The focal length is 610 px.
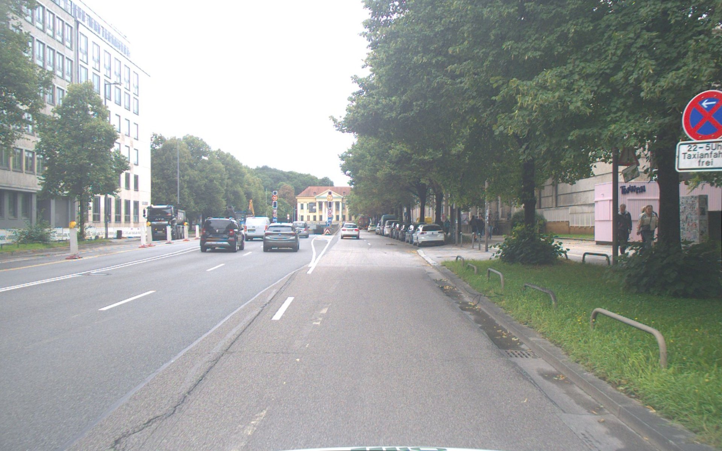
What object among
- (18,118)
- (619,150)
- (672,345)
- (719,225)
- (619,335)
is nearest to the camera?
(672,345)

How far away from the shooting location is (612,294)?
1056cm

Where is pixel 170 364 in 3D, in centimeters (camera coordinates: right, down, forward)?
(-213, 147, 657)

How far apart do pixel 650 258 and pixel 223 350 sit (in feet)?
24.4

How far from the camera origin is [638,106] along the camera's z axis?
8312 mm

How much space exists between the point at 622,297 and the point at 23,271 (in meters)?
18.1

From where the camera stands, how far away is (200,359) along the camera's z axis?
22.2 ft

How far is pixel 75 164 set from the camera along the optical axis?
43653 millimetres

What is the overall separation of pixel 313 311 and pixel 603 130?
5.51m

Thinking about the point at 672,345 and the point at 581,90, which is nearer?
the point at 672,345

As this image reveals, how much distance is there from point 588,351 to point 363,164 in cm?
3521

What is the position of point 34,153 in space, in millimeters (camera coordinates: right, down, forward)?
(-27338, -5369, 49920)

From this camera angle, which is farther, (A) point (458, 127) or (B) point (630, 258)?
(A) point (458, 127)

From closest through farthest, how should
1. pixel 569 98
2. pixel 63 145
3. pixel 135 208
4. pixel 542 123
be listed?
pixel 569 98, pixel 542 123, pixel 63 145, pixel 135 208

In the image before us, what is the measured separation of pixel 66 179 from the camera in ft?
149

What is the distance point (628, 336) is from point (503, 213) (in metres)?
56.6

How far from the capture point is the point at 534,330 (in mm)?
8458

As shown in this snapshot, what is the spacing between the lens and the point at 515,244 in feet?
63.7

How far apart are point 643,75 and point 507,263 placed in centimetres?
1157

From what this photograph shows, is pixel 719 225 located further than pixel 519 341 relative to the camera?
Yes

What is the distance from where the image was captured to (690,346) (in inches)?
226

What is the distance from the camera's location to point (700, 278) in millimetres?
10351

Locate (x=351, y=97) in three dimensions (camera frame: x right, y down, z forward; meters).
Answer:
(-0.47, -3.50, 17.94)
